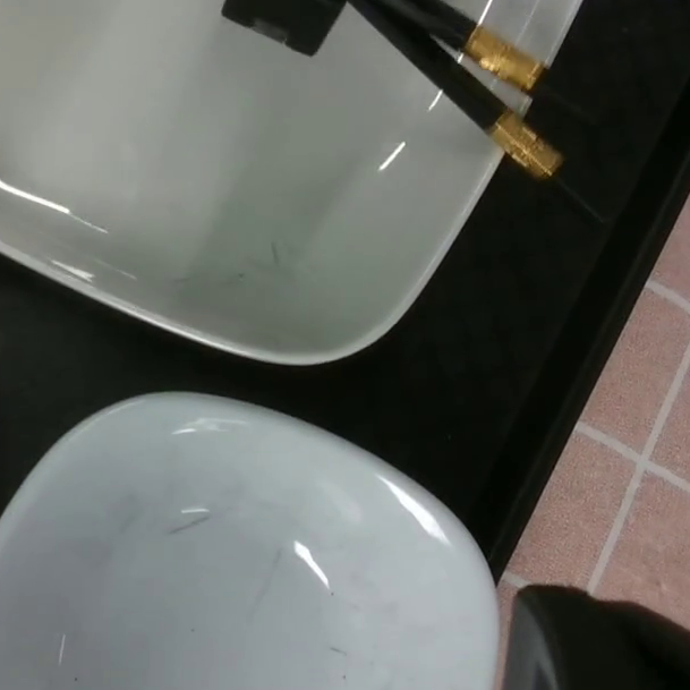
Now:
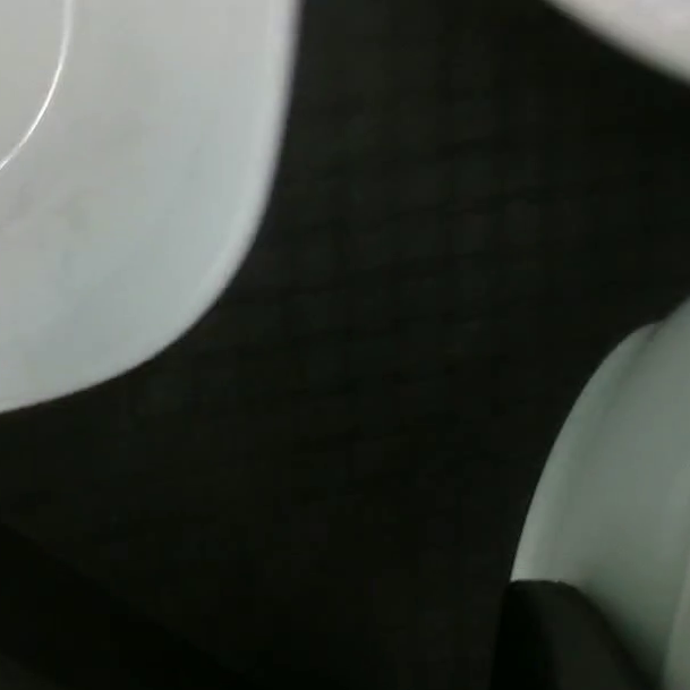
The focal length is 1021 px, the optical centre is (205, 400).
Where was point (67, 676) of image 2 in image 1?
out of view
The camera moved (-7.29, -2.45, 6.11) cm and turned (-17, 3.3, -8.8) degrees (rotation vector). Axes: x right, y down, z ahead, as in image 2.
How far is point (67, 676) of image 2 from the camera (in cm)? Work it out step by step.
Same point in image 1: out of view, so can't triangulate
Depth by eye ~ 18.4 cm
